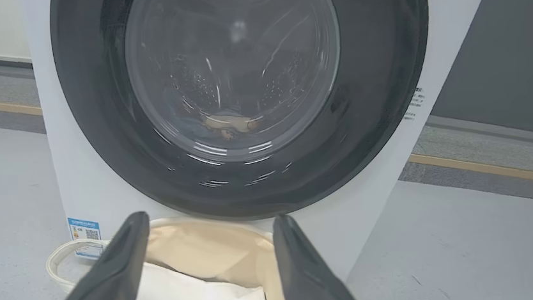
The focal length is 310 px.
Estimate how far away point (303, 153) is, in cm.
48.8
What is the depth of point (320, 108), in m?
0.468
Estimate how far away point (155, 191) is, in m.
0.528
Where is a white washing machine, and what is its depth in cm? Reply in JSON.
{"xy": [240, 78], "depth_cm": 49.1}
